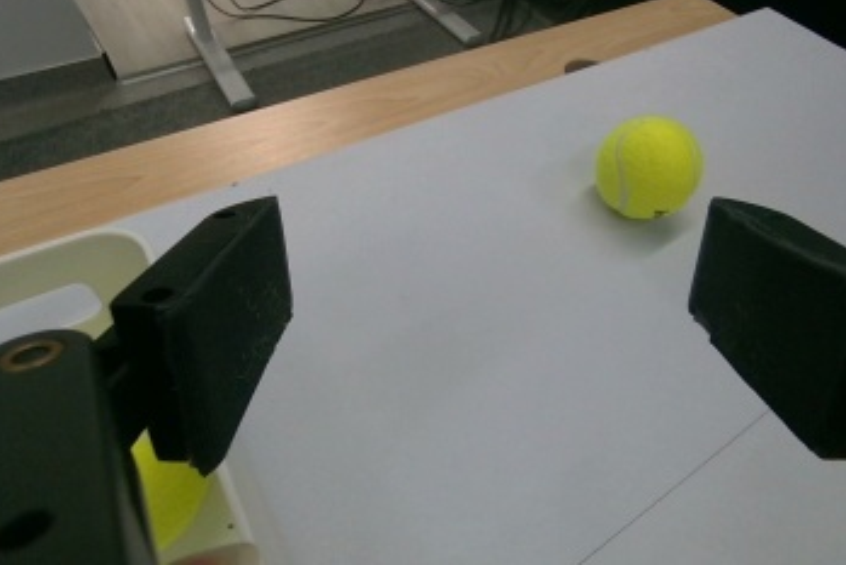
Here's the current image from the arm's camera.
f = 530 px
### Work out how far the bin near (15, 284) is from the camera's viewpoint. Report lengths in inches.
~7.9 in

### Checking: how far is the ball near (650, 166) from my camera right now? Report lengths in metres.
~0.317 m

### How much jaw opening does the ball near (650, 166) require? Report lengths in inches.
~2.5 in

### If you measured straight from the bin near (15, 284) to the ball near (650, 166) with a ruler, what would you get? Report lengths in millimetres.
~317 mm

